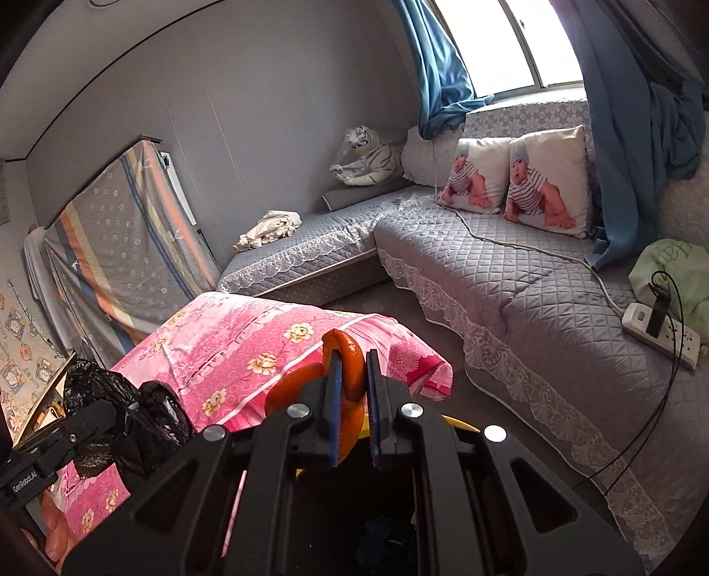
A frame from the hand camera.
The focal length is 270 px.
1. Which one is more distant from the lens: the spot at pixel 189,87 or the spot at pixel 489,109?
spot at pixel 189,87
2. Which of the grey quilted corner sofa at 532,283 and the spot at pixel 377,93 is at the greater distance from the camera?
spot at pixel 377,93
3. Is it the case that the spot at pixel 174,363 lies farther from the camera than the spot at pixel 504,122? Answer yes or no.
no
4. is the camera less than 1.3 meters away from the spot at pixel 410,56
Answer yes or no.
no
5. the depth at the spot at pixel 284,63? In m, please.
1.74
6. Measure how far the spot at pixel 284,63 and the grey quilted corner sofa at 532,283 are from each other. In m, please.
2.53
